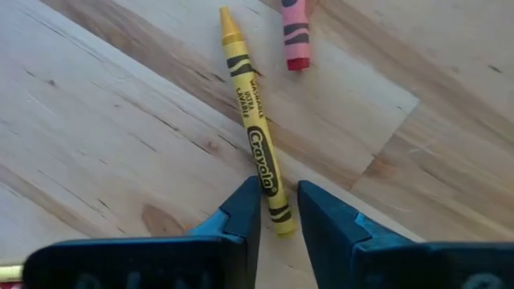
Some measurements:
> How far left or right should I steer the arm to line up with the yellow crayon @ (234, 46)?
0.8 inches left
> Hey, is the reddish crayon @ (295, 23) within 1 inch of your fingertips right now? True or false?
False
